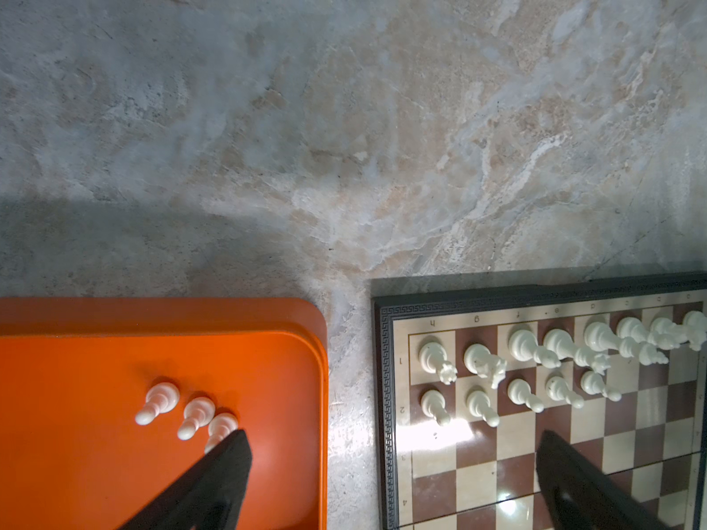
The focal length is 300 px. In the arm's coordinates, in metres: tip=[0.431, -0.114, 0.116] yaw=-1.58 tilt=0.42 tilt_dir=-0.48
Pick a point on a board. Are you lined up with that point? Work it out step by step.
Board: pixel (544, 295)
Where the gripper would land: (358, 338)
Offset right in the image ≈ 0.129 m
Offset up in the image ≈ 0.024 m
Image right, in the arm's axes = (cos(yaw), sin(yaw)) = (cos(-1.58), sin(-1.58)) = (-0.009, -1.000)
Image up, in the arm's axes = (-sin(yaw), cos(yaw)) = (1.000, -0.009)
Move = offset right × image right + offset up × image up = 0.129 × (-0.009, -1.000) + 0.024 × (1.000, -0.009) = (0.023, -0.129) m
Target = tip + move = (0.431, -0.114) + (0.023, -0.129) = (0.454, -0.243) m
Distance to move = √(0.023² + (-0.129)²) = 0.131 m
Lined up (within 0.02 m)? 0.131 ≥ 0.02, so no
